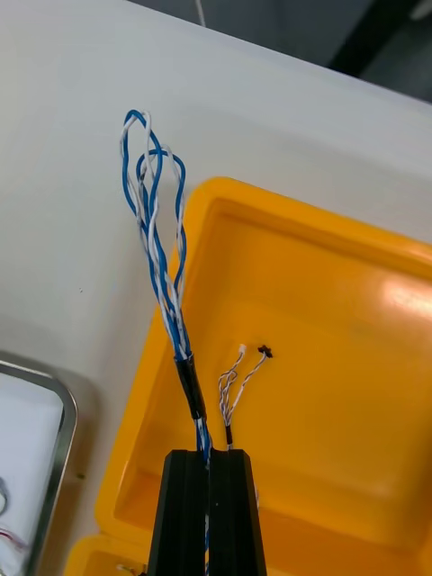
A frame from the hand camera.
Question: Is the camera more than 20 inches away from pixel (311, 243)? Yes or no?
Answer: no

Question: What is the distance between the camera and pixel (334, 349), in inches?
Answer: The depth is 13.3 inches.

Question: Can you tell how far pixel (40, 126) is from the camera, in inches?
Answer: That's 12.8 inches.

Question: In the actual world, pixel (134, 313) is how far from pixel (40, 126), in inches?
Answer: It's about 7.6 inches.

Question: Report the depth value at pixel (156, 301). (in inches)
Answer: Its depth is about 13.4 inches.

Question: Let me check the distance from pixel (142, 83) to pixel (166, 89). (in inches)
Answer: My estimate is 0.9 inches.

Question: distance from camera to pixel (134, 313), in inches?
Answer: It's 13.4 inches away.

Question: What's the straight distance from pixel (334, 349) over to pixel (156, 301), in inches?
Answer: My estimate is 6.9 inches.

